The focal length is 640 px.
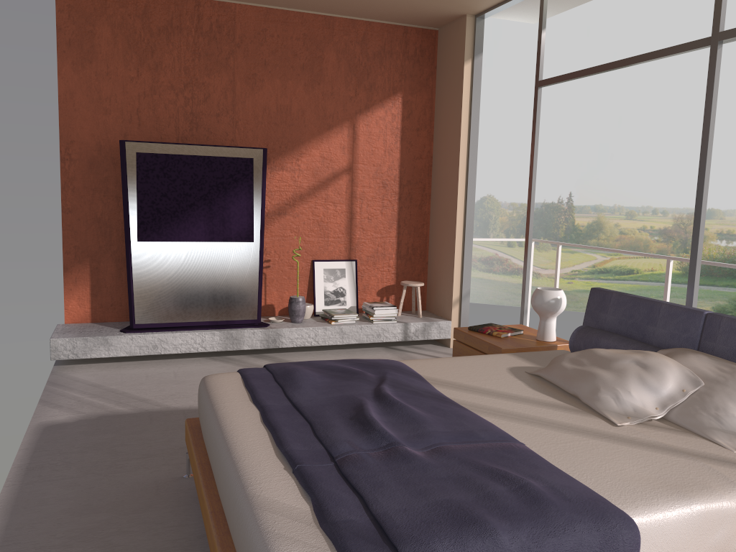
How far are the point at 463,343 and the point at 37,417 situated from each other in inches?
111

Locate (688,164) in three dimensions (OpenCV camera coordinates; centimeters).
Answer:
(1033, -360, 2052)

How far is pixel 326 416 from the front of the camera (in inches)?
99.1

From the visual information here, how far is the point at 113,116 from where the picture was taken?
216 inches

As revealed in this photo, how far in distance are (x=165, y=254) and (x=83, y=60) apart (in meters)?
1.77

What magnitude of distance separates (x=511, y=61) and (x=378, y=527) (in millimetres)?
22318

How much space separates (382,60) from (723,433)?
15.9ft

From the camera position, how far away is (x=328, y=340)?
19.1 feet

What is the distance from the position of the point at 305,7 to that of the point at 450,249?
8.65 ft

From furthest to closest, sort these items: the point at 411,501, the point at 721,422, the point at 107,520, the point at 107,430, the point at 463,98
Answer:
the point at 463,98 → the point at 107,430 → the point at 107,520 → the point at 721,422 → the point at 411,501

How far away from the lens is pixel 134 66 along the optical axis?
5500 mm

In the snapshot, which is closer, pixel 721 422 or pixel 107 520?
pixel 721 422

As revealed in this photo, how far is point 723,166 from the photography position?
2020cm

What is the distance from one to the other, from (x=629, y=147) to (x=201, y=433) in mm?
20894

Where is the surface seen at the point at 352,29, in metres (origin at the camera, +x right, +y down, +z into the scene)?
(-0.15, -2.37, 6.12)

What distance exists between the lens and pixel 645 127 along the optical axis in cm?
2081

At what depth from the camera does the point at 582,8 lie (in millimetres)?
21037

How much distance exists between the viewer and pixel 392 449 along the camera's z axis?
218 centimetres

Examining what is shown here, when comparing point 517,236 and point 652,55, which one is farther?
point 517,236

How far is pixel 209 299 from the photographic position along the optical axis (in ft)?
18.1

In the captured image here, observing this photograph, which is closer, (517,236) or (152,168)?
(152,168)

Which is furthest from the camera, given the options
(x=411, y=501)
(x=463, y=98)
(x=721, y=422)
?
(x=463, y=98)

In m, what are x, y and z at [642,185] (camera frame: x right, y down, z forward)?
(9.05, -2.98, 21.04)
